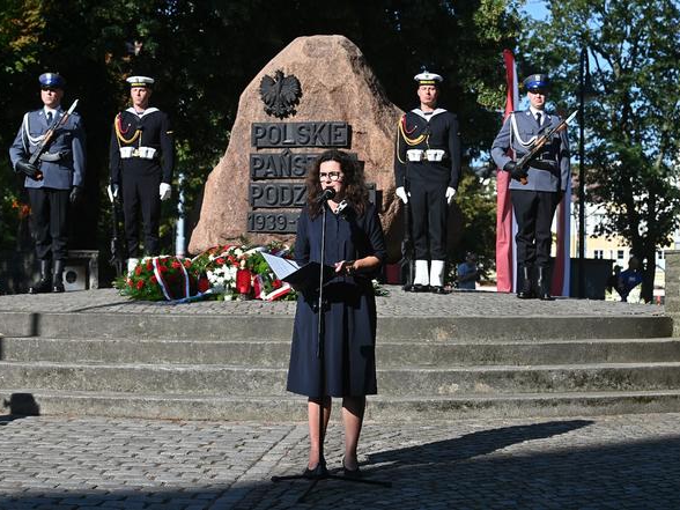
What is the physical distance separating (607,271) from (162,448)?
2297 centimetres

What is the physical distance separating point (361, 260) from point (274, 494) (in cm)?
152

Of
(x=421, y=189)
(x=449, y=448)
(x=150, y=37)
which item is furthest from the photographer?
(x=150, y=37)

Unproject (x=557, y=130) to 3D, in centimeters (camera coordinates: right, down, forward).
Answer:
(241, -138, 1294)

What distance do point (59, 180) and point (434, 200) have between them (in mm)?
4467

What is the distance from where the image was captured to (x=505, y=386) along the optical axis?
9.95m

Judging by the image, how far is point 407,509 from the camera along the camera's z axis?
6.21 metres

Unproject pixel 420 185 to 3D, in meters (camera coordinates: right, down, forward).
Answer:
(0.90, -0.78, 13.16)

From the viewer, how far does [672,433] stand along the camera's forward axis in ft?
29.0

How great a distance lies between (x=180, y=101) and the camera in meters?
26.4

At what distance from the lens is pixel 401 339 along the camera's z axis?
1060cm

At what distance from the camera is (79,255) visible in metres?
15.4

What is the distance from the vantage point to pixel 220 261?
41.7ft

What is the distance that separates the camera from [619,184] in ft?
127

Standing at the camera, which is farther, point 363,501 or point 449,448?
point 449,448

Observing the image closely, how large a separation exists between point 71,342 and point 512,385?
3984 millimetres

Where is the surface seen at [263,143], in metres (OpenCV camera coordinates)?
(-1.00, -1.44, 15.16)

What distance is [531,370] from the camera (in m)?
10.0

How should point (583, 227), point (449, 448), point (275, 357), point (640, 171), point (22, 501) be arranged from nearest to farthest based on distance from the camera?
point (22, 501)
point (449, 448)
point (275, 357)
point (583, 227)
point (640, 171)

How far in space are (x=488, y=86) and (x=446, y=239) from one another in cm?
1571

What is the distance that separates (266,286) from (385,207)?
3209 mm

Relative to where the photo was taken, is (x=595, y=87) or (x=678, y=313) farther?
(x=595, y=87)
